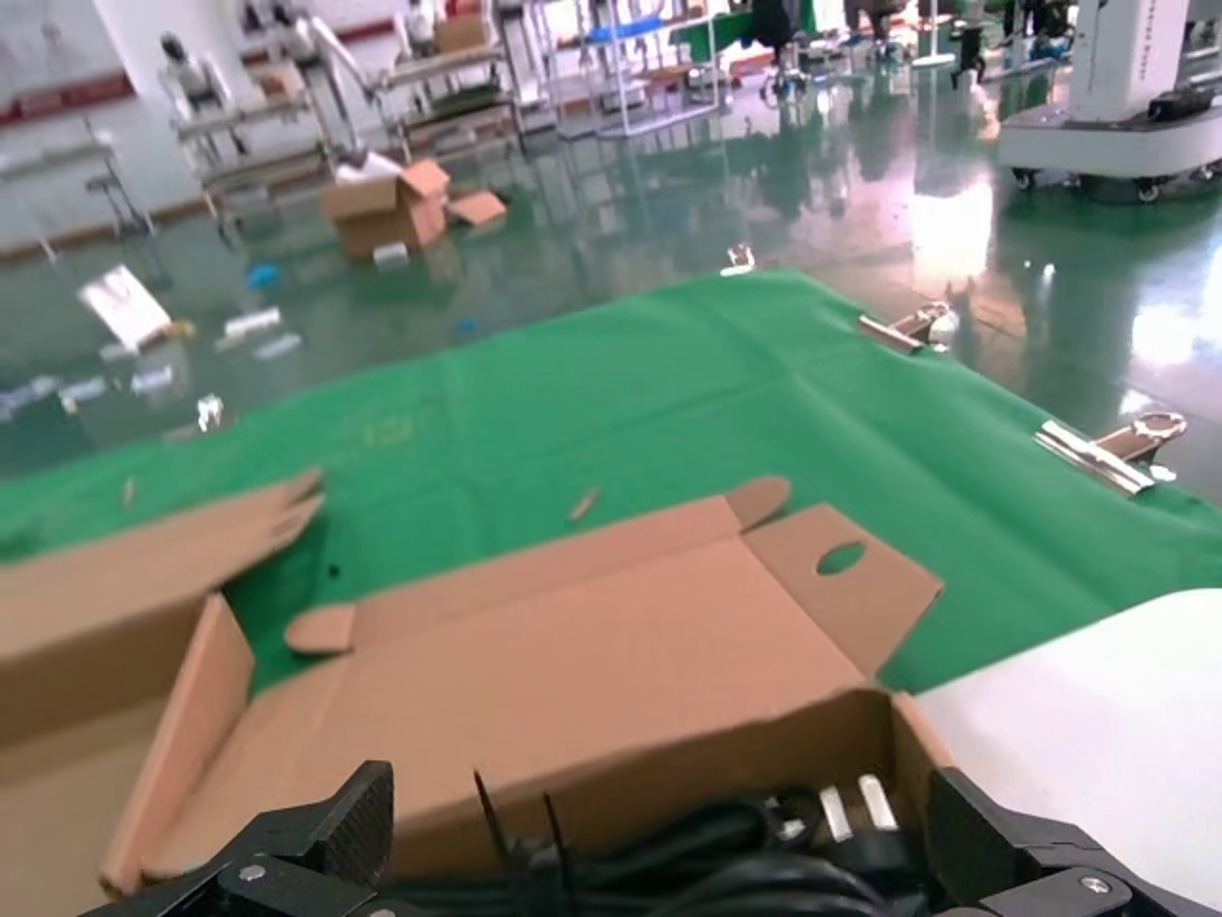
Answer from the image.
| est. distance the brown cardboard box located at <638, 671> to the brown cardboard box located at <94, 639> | 30.8 cm. |
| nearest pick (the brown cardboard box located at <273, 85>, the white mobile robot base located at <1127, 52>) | The white mobile robot base. |
